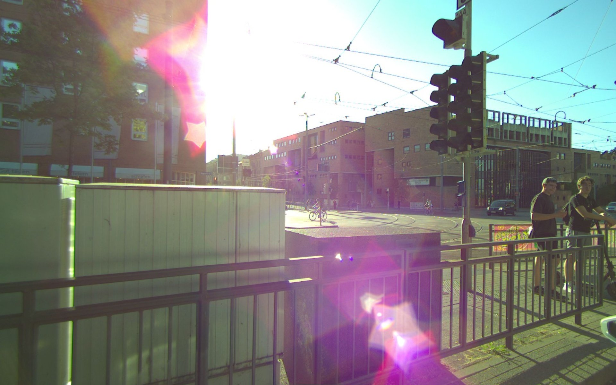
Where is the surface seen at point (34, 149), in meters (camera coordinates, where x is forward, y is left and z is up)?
(18.34, 15.99, 2.50)

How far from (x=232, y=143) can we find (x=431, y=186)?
148 ft

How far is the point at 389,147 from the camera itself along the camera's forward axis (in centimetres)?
7341

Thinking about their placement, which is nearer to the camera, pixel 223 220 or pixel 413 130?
pixel 223 220

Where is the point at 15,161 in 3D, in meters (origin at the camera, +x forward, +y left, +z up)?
(21.48, 20.03, 2.17)

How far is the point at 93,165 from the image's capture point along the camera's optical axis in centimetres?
2357

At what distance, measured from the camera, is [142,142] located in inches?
997

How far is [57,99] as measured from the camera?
11.2 meters

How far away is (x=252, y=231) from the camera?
13770mm

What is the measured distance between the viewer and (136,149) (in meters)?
25.2

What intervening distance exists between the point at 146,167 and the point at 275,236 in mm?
17896

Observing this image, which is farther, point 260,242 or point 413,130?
point 413,130

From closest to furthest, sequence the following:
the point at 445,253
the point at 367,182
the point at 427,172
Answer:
the point at 445,253
the point at 427,172
the point at 367,182

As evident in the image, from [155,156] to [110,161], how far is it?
17.9ft

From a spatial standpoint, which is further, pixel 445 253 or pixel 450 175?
pixel 450 175

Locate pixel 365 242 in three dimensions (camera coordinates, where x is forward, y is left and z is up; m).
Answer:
(11.23, -1.98, -1.61)

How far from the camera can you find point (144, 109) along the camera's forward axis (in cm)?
1319

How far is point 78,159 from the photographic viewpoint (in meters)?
23.3

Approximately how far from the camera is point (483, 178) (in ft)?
232

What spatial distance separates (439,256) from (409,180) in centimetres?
6193

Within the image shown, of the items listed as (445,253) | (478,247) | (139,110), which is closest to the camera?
(445,253)

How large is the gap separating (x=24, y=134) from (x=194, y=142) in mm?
11107

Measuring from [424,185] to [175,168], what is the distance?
51.5m
